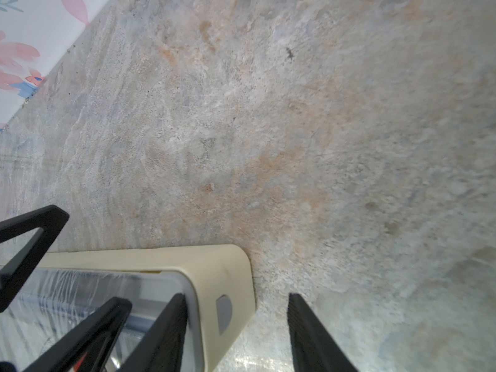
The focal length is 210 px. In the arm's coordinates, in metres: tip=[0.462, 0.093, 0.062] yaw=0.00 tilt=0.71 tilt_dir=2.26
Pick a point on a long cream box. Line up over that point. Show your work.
Long cream box: pixel (215, 261)
Going straight down, the gripper lands at: (279, 272)
Error right in the image ≈ -0.025 m
Error up in the image ≈ 0.012 m
Image right, in the arm's axes = (cos(yaw), sin(yaw)) = (cos(0.00), sin(0.00)) = (1.000, 0.000)
Image up, in the arm's axes = (-sin(yaw), cos(yaw)) = (0.000, 1.000)
Move = error right · image right + error up · image up = -0.025 · (1.000, 0.000) + 0.012 · (0.000, 1.000) = (-0.025, 0.012) m
Target = tip + move = (0.462, 0.093) + (-0.025, 0.012) = (0.437, 0.105) m
Length of the move = √((-0.025)² + 0.012²) = 0.028 m
Lined up before the move (within 0.02 m)? 0.028 ≥ 0.02, so no
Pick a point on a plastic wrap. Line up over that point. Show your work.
Plastic wrap: pixel (69, 290)
Going straight down, the gripper lands at: (279, 272)
Error right in the image ≈ -0.134 m
Error up in the image ≈ -0.015 m
Image right, in the arm's axes = (cos(yaw), sin(yaw)) = (cos(0.00), sin(0.00)) = (1.000, 0.000)
Image up, in the arm's axes = (-sin(yaw), cos(yaw)) = (0.000, 1.000)
Move = error right · image right + error up · image up = -0.134 · (1.000, 0.000) + (-0.015) · (0.000, 1.000) = (-0.134, -0.015) m
Target = tip + move = (0.462, 0.093) + (-0.134, -0.015) = (0.328, 0.078) m
Length of the move = √((-0.134)² + (-0.015)²) = 0.135 m
Lined up before the move (within 0.02 m)? 0.135 ≥ 0.02, so no
